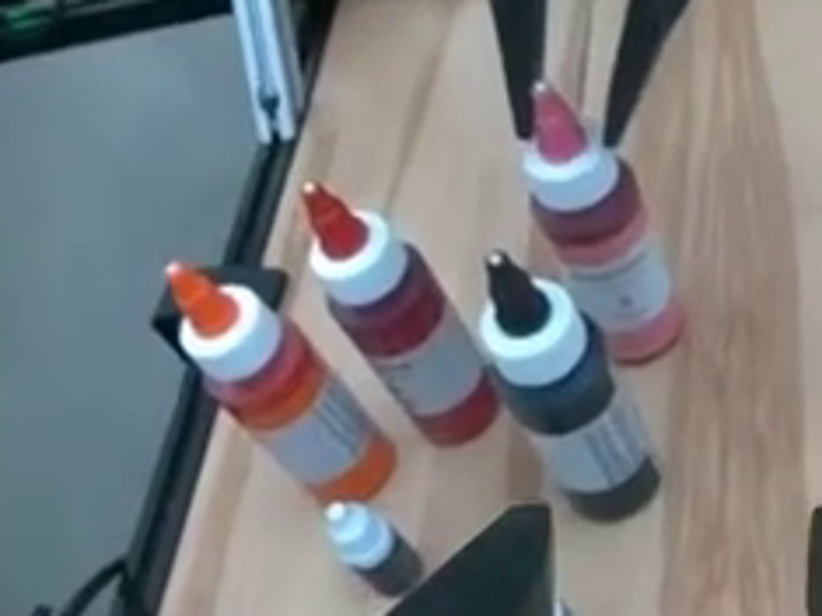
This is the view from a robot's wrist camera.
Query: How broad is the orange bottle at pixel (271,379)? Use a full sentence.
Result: For the orange bottle at pixel (271,379), the width is 3.3 centimetres.
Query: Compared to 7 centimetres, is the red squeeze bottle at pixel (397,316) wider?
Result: no
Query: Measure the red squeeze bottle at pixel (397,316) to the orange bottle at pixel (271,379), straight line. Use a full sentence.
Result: The actual distance between the red squeeze bottle at pixel (397,316) and the orange bottle at pixel (271,379) is close to 4.4 centimetres.
